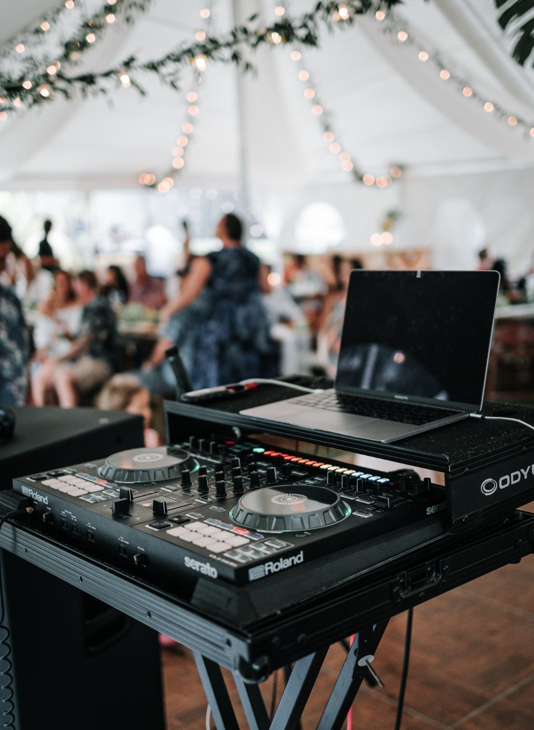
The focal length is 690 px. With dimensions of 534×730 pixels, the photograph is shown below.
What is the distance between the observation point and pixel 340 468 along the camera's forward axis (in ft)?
3.51

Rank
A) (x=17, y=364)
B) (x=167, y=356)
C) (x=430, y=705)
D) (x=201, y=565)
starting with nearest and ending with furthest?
(x=201, y=565)
(x=167, y=356)
(x=430, y=705)
(x=17, y=364)

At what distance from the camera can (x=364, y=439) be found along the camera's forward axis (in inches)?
38.7

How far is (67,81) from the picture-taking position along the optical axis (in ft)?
7.65

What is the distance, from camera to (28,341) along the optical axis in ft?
11.7

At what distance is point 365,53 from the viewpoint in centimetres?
435

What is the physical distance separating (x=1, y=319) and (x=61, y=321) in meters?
1.29

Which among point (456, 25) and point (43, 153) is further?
point (43, 153)

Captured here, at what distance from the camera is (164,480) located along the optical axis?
106 cm

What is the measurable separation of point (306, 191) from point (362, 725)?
6.11 meters

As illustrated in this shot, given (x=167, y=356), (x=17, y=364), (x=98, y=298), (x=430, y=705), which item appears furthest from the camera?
(x=98, y=298)

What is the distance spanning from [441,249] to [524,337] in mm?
1933

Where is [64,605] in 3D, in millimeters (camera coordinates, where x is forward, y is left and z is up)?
(1380, 407, -482)

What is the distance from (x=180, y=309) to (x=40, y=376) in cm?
106

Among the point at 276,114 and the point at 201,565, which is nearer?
the point at 201,565

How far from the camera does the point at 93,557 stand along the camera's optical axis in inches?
37.9

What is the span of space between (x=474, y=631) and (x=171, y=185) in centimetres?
425

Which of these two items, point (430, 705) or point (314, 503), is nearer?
point (314, 503)

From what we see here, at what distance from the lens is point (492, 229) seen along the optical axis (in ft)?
21.5

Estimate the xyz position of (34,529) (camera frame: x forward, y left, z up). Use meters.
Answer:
(1.06, 0.36, -0.25)

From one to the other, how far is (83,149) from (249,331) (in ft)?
6.72

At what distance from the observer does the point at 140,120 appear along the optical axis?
482cm

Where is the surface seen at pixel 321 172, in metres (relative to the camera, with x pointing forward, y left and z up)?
(6.64, -0.53, 1.85)
